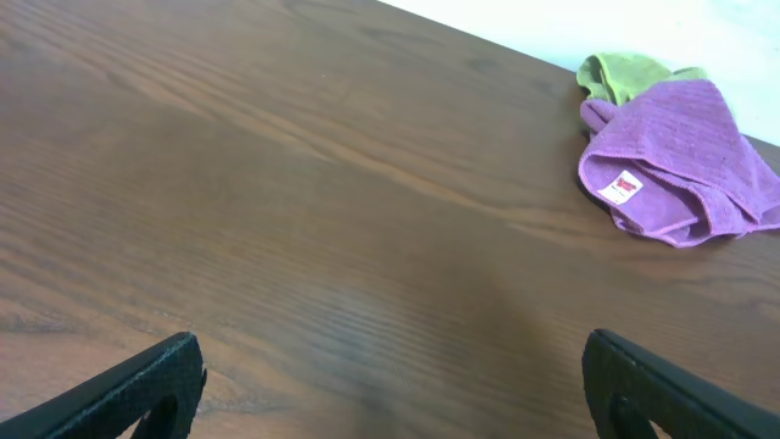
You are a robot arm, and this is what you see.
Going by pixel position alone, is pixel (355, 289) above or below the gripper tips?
Above

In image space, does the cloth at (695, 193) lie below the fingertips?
No

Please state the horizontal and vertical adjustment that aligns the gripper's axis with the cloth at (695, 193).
Right: 0.255 meters, down: 0.045 meters

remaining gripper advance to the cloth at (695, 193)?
0.235 meters

